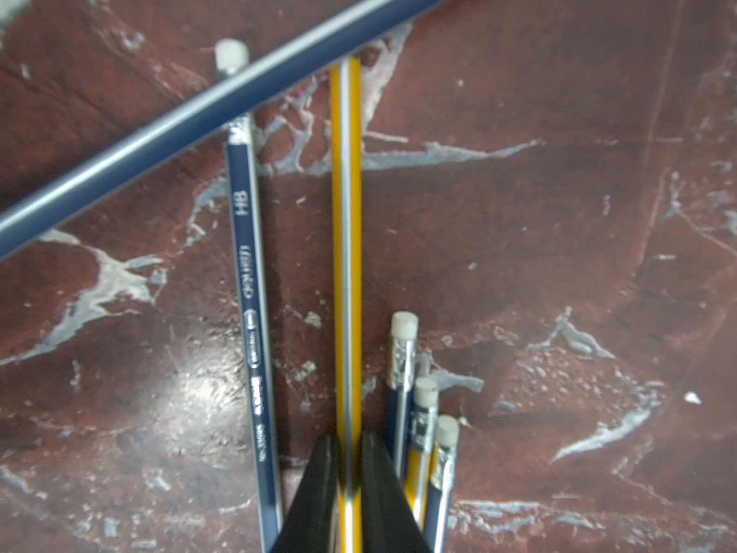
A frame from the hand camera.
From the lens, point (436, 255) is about 0.087 metres away.
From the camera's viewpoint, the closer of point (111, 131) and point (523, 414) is point (111, 131).
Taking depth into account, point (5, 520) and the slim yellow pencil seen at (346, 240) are 0.135 metres apart.
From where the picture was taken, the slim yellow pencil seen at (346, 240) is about 0.080 metres away.
